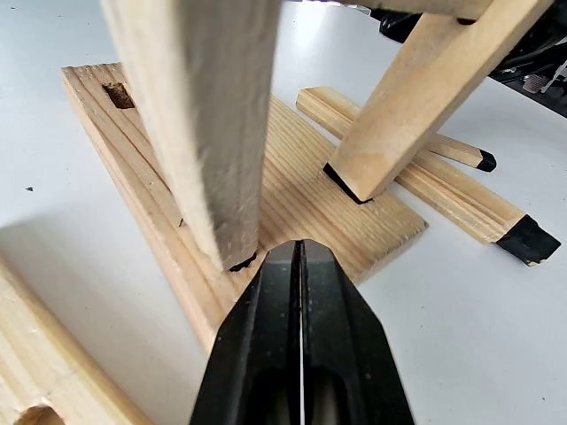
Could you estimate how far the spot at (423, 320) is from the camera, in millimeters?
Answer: 143 mm.
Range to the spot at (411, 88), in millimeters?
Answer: 129 mm.
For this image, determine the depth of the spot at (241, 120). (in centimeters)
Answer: 7.9 cm.
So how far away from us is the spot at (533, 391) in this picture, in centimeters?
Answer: 13.2 cm.
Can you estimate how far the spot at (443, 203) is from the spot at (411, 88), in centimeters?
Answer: 11.1 cm.
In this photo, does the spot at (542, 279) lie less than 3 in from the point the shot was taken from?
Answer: No.
